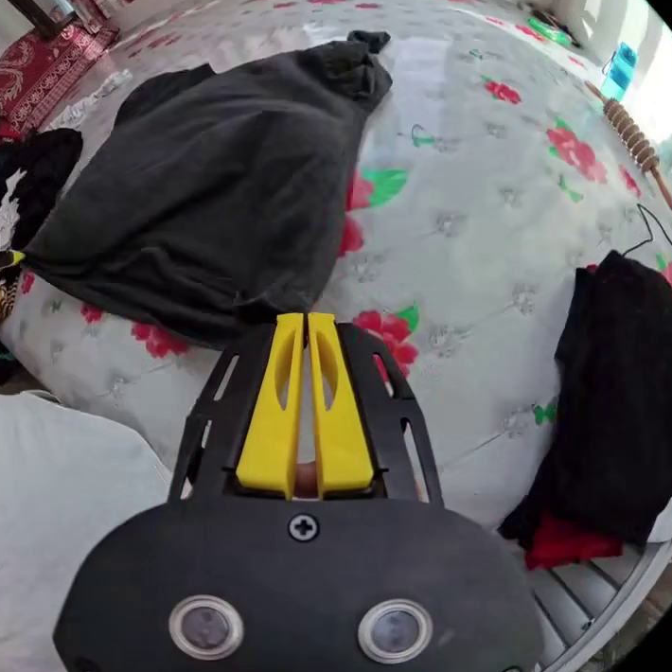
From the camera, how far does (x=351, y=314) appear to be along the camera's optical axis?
28.7 centimetres

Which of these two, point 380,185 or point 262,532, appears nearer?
point 262,532

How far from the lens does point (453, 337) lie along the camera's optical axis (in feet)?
0.907

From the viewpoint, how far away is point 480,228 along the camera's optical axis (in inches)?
11.61

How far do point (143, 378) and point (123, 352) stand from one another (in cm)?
5.6

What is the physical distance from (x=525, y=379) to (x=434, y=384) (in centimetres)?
11.5

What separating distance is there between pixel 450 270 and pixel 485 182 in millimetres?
157

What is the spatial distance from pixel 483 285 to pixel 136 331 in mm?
449

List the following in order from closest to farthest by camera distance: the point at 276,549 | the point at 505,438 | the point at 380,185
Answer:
the point at 276,549
the point at 505,438
the point at 380,185

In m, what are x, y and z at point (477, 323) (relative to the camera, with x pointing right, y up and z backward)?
(0.159, 0.013, -0.278)

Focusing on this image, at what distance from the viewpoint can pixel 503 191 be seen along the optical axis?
0.992ft

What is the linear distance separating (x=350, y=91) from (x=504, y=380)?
1.485 feet

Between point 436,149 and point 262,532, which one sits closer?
point 262,532

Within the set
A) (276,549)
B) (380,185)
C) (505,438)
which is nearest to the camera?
(276,549)

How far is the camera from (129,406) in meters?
0.279

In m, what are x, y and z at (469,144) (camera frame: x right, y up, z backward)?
(0.217, 0.283, -0.318)

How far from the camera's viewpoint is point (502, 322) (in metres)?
0.276

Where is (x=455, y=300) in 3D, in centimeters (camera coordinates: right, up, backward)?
(13.5, 3.8, -28.3)

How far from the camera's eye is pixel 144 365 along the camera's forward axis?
289 millimetres

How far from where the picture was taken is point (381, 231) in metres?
0.300

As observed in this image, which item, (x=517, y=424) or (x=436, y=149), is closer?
(x=517, y=424)

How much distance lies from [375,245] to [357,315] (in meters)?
0.086

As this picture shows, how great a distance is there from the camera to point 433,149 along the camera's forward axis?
0.318m
